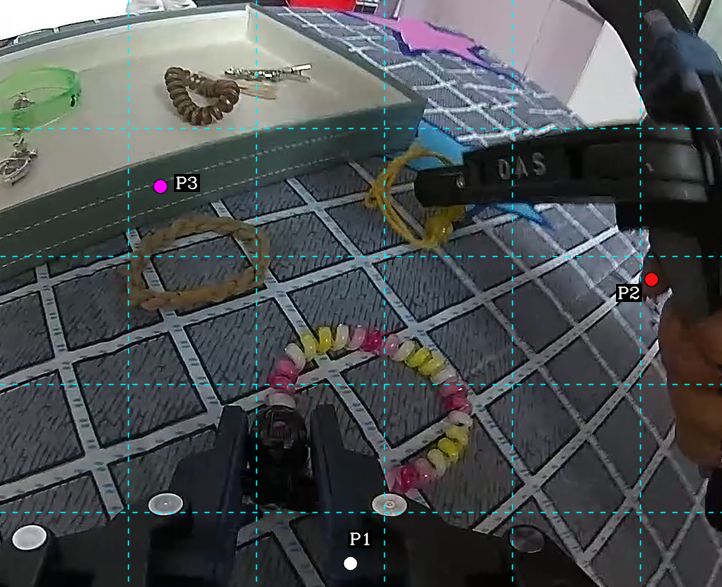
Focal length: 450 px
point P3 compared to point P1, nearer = Point P1
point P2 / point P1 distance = 12.9 cm
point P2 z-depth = 12.9 cm
